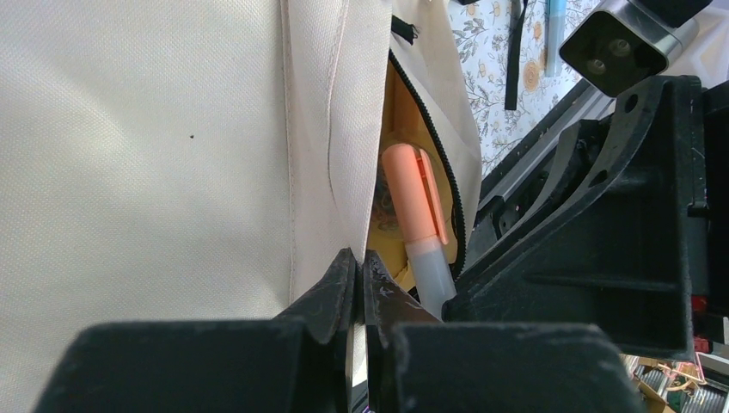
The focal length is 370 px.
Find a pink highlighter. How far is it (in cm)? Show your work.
Location: (406, 161)
Endpoints: (401, 143), (444, 302)
Size in pixels = √((444 − 401)² + (302 − 143)²) = 165 px
True size ≈ 6.6 cm
Depth = focal length × true size ÷ size in pixels = 370 × 6.6 ÷ 165 = 14.8 cm
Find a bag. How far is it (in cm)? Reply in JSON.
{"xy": [191, 112], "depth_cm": 20.0}
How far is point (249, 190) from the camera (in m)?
0.23
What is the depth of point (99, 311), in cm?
19.1
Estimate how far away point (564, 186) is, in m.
0.17
